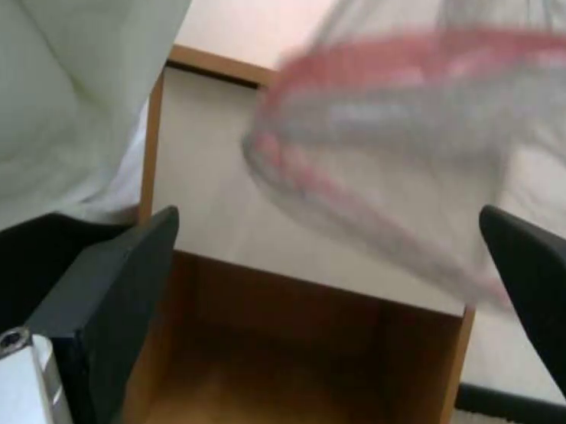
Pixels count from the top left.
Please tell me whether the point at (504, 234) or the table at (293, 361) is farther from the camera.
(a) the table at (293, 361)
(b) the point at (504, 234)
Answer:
(a) the table at (293, 361)
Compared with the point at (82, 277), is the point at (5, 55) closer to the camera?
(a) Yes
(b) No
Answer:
(b) No
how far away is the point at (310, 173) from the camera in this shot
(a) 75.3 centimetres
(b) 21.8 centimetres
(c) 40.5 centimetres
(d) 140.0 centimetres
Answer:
(c) 40.5 centimetres
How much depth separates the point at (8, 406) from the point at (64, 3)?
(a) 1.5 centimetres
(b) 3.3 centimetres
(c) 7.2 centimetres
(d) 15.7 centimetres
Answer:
(d) 15.7 centimetres
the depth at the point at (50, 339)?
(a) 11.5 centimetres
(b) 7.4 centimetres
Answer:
(b) 7.4 centimetres
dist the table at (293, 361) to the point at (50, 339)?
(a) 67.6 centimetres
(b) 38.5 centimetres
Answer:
(a) 67.6 centimetres
